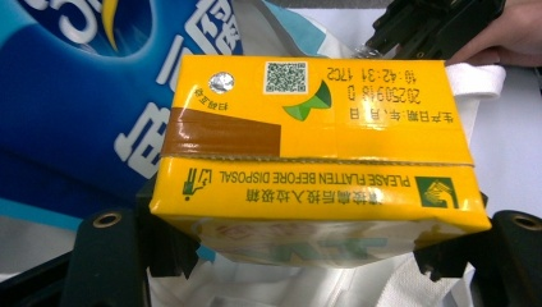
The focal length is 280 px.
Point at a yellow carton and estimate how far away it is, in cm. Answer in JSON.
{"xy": [317, 172], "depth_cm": 6.5}
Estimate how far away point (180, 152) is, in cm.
6.8
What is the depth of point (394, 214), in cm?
6.0
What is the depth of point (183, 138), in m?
0.070
